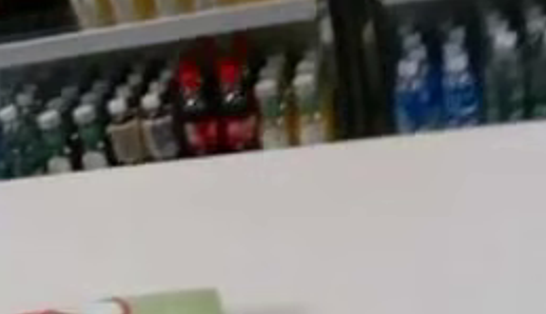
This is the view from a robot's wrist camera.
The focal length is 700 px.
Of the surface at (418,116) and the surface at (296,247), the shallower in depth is the surface at (296,247).
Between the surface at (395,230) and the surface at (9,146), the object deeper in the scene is the surface at (9,146).
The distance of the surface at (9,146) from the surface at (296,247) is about 1.11 meters.
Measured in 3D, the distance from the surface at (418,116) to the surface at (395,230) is 0.88 meters.
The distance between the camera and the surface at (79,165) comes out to 1.38 meters.
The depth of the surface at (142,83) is 1.41 meters.
